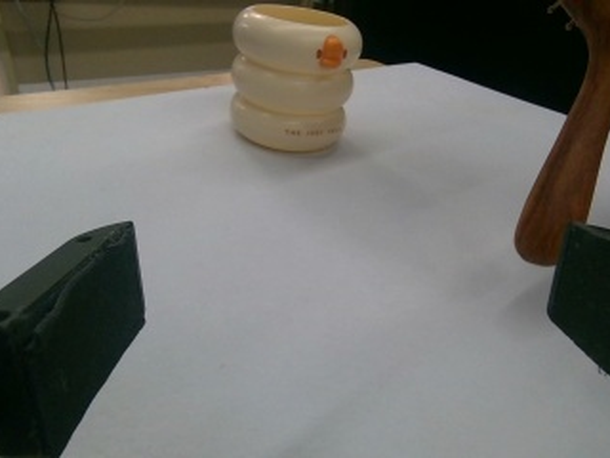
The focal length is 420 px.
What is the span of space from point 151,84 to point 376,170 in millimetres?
312

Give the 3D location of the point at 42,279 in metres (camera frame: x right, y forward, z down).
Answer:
(-0.042, 0.066, 0.008)

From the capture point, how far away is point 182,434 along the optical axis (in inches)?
5.96

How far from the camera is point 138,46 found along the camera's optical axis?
145.4cm

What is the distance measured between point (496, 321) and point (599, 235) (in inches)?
6.12

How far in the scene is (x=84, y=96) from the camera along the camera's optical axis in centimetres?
44.1

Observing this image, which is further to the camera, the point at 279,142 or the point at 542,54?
the point at 542,54

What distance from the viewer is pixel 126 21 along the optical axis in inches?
54.81

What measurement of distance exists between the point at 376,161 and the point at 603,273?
0.958 ft

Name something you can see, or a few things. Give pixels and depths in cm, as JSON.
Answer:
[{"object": "brush handle", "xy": [574, 163], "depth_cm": 19.2}, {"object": "cup", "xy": [298, 75], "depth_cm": 31.4}]

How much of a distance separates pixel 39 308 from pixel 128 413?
0.115m

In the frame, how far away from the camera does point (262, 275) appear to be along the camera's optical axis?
0.226 metres

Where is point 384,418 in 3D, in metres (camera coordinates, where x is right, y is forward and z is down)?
(0.032, 0.168, 0.077)

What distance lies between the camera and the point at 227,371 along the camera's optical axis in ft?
0.575

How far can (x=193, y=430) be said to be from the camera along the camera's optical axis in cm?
15.3

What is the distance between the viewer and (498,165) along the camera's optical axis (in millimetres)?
391

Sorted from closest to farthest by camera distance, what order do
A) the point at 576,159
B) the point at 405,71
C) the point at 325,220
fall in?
1. the point at 576,159
2. the point at 325,220
3. the point at 405,71

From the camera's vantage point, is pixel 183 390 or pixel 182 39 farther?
pixel 182 39
